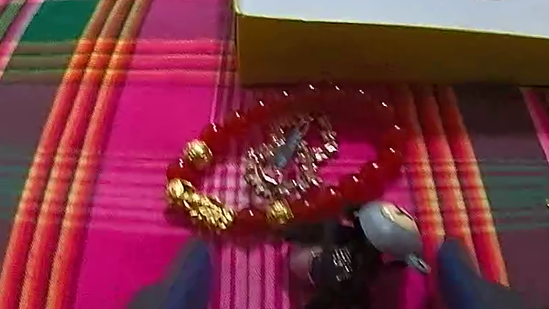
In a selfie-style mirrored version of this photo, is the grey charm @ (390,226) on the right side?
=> no
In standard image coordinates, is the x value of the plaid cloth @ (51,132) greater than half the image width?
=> no
